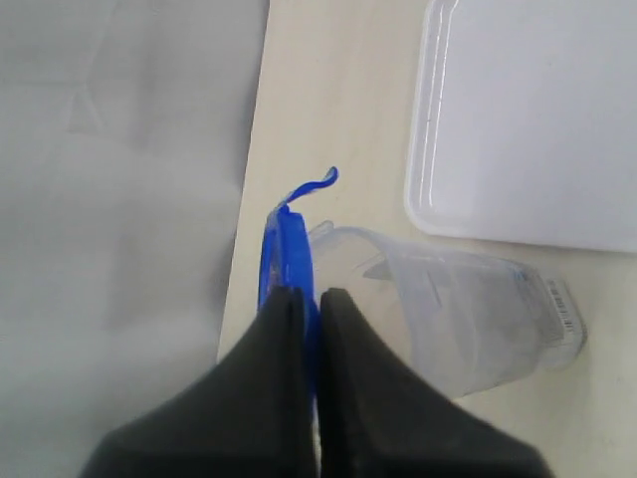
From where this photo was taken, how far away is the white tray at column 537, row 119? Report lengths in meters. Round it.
The depth is 0.31 m.
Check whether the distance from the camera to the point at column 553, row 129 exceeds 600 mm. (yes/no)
no
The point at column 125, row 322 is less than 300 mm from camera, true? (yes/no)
no
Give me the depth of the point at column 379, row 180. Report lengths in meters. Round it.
Estimated at 0.41 m.
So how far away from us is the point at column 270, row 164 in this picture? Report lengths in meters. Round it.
The point at column 270, row 164 sits about 0.53 m away.
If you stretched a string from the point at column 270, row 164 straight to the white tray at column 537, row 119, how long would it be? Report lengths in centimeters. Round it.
I'd say 29 cm.
